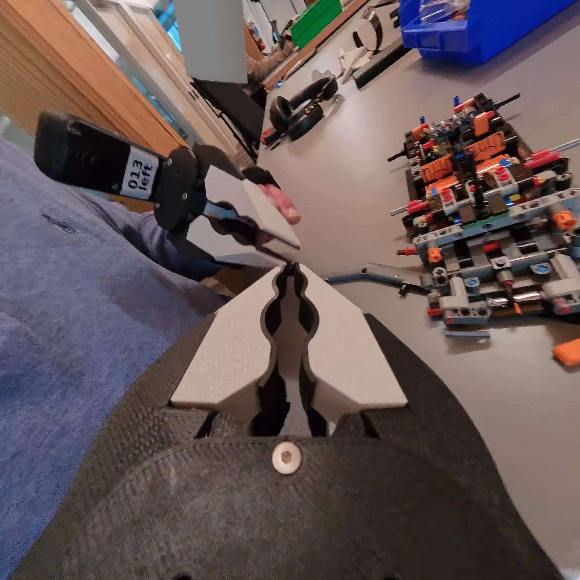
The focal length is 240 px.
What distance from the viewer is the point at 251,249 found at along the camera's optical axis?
171mm

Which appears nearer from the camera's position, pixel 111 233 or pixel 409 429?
pixel 409 429

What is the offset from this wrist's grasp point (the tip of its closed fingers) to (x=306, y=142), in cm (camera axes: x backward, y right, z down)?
(-38.4, 3.6, -31.0)

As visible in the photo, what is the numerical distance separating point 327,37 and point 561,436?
191.8 centimetres

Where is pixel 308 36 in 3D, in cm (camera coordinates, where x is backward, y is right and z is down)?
(-136.6, 10.6, -142.4)

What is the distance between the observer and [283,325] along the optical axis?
0.833 feet

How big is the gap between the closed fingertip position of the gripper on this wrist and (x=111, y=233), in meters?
0.232

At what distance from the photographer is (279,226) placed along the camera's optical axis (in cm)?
16.5

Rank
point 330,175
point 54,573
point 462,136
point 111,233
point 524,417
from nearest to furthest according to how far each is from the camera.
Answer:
point 54,573 → point 524,417 → point 462,136 → point 111,233 → point 330,175

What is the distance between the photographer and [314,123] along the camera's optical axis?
1.865 feet

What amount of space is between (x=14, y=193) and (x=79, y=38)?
49.8cm

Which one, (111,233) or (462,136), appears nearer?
(462,136)

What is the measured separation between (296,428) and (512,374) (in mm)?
141

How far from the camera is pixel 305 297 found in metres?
0.103

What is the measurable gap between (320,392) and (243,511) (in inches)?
1.31

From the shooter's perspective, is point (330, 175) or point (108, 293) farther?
point (330, 175)

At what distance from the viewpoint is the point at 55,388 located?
0.150 meters

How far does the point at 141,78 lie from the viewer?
3291mm

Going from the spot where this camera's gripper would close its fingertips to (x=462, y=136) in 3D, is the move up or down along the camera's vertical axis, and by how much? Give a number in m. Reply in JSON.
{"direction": "up", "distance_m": 0.110}

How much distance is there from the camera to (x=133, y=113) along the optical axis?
1.681ft

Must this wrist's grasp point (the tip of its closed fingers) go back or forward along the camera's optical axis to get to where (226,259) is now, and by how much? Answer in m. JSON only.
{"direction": "forward", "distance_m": 0.035}

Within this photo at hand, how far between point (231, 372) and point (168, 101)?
472.5 centimetres

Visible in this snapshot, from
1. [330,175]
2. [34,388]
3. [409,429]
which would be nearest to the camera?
[409,429]

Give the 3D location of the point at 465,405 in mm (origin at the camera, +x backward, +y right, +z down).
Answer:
(-137, 99, 65)

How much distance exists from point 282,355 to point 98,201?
31.6 cm

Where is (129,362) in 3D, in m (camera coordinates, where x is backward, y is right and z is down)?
(-0.185, -0.122, 0.055)

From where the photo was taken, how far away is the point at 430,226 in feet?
0.672
